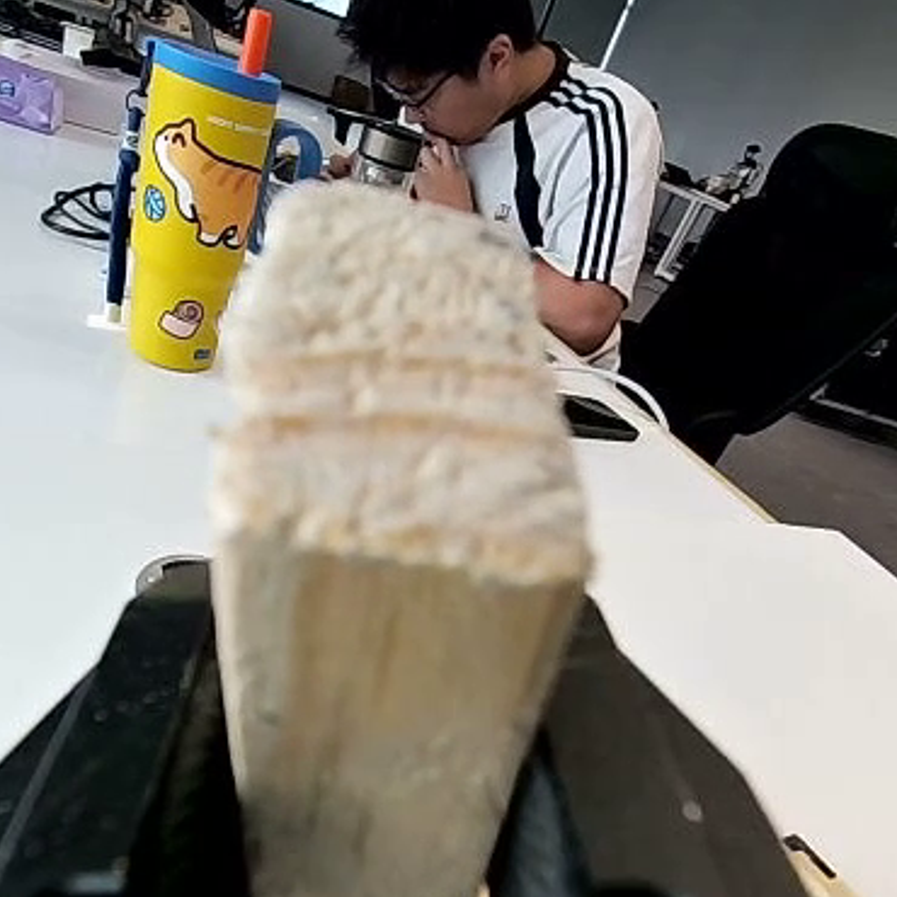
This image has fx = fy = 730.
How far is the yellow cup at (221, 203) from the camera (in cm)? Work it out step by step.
Real span: about 20.6 cm
Opposite edges: (197, 370), (241, 73)
Span in the image = sqrt((241 - 197)^2 + (370 - 73)^2) = 300 px
Distance from the camera = focal length * real span / span in the image = 730 * 20.6 / 300 = 50.1 cm
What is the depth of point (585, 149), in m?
1.032
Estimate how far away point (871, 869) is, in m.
0.357
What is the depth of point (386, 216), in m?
0.069
